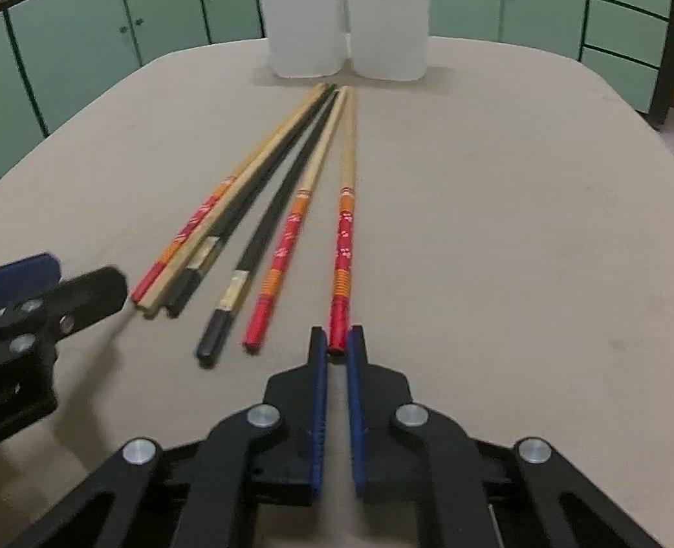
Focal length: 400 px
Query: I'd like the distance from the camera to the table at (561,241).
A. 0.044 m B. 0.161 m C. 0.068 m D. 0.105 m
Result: B
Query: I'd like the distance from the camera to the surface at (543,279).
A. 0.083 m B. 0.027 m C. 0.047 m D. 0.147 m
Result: D
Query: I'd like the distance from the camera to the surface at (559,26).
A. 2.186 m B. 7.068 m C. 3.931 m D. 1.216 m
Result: D
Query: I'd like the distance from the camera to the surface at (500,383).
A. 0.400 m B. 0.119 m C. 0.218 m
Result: B
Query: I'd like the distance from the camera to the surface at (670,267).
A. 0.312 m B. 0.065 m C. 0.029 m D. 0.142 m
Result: D
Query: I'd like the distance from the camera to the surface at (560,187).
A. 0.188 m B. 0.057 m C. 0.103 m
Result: A
